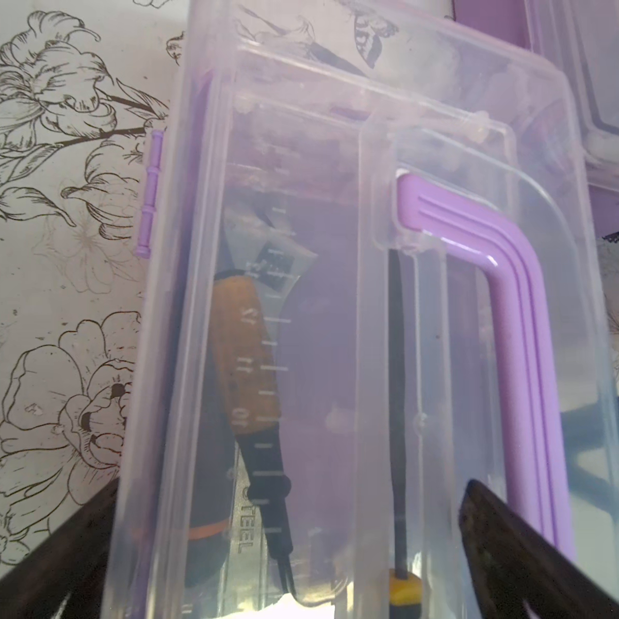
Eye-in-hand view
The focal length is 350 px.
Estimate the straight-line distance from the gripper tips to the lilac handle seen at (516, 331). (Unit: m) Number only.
0.078
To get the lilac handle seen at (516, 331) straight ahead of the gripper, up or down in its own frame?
up
